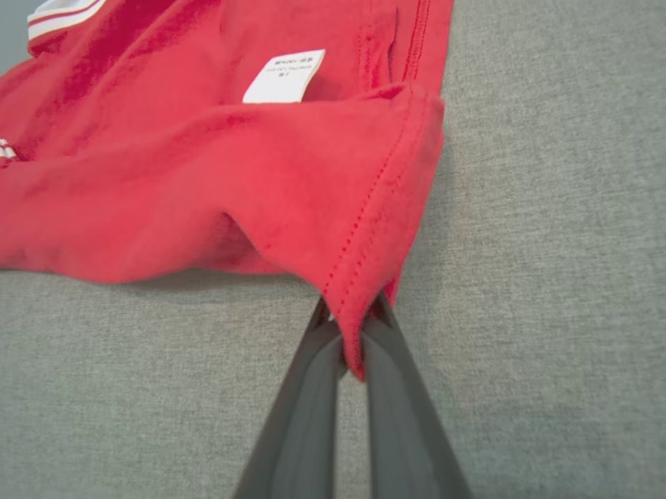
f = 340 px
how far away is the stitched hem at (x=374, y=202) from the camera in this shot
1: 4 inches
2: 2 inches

1

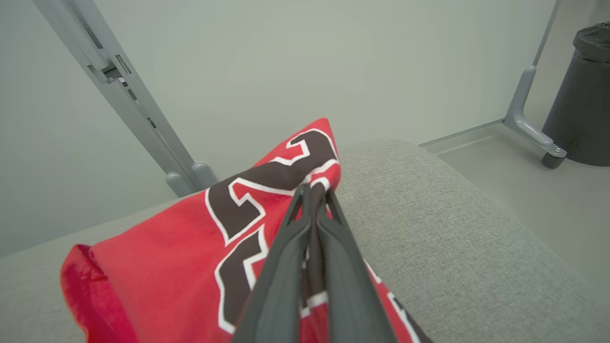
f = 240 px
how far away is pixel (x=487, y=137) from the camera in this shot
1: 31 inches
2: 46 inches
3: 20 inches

1

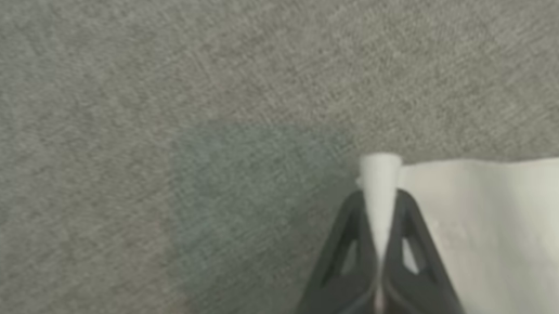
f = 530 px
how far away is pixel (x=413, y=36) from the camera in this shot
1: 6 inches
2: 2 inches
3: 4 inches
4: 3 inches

3

